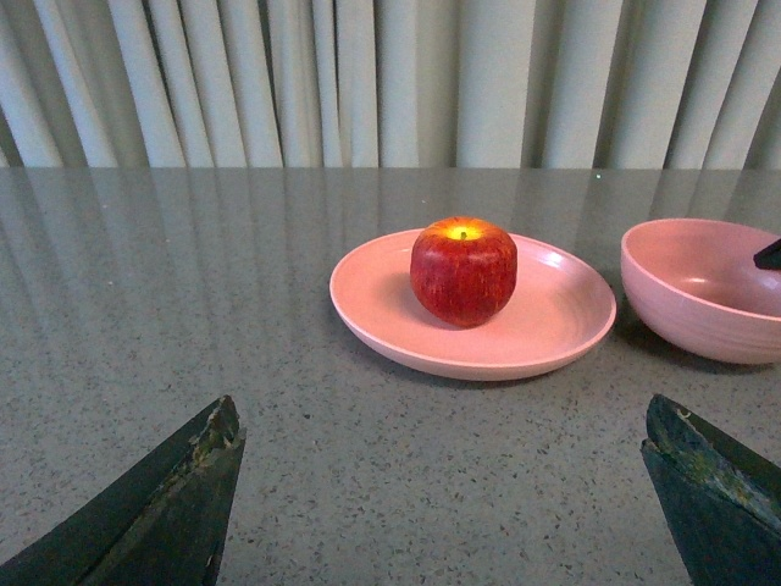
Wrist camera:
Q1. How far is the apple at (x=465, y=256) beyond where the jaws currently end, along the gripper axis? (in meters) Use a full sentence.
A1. The approach depth from the fingertips to the apple at (x=465, y=256) is about 0.193 metres.

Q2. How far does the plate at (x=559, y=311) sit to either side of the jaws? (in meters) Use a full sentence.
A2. The off-center distance of the plate at (x=559, y=311) from the gripper centerline is 0.113 metres right.

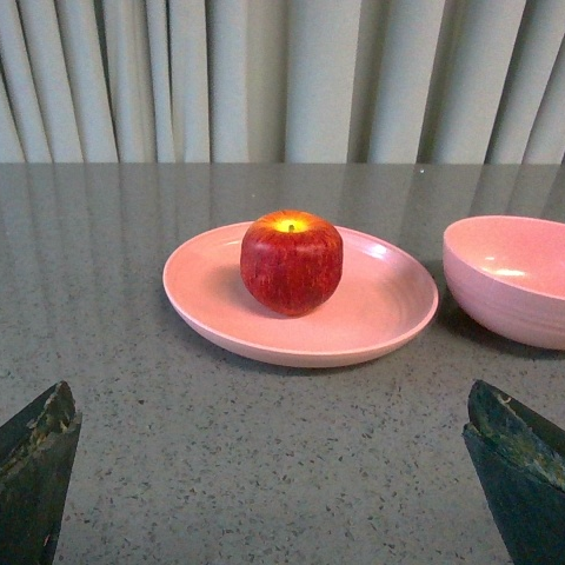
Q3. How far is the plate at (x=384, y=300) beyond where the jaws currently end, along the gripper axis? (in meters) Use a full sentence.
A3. The approach depth from the fingertips to the plate at (x=384, y=300) is about 0.223 metres.

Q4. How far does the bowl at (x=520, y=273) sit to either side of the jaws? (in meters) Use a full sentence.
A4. The off-center distance of the bowl at (x=520, y=273) from the gripper centerline is 0.232 metres right.

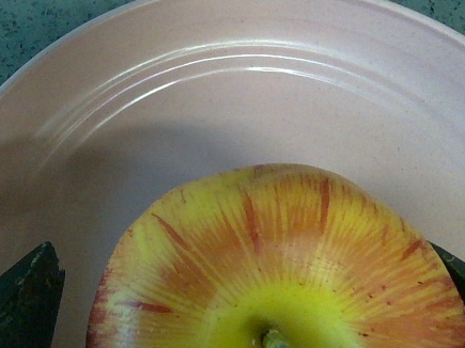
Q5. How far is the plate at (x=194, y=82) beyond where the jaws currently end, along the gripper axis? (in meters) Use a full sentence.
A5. The approach depth from the fingertips to the plate at (x=194, y=82) is about 0.063 metres.

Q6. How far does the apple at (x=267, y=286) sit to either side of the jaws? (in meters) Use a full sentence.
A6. The off-center distance of the apple at (x=267, y=286) from the gripper centerline is 0.004 metres right.

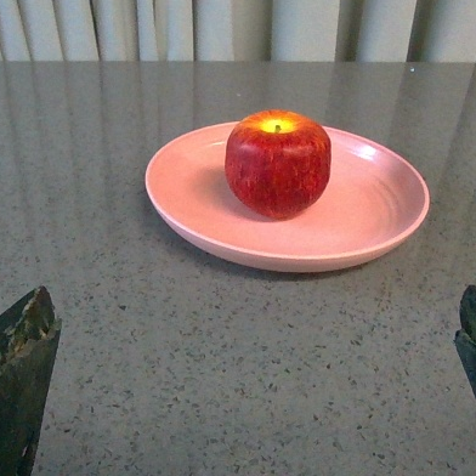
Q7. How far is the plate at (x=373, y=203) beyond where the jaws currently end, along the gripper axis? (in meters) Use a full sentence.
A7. The approach depth from the fingertips to the plate at (x=373, y=203) is about 0.222 metres.

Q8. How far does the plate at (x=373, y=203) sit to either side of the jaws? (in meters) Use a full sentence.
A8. The off-center distance of the plate at (x=373, y=203) from the gripper centerline is 0.113 metres right.

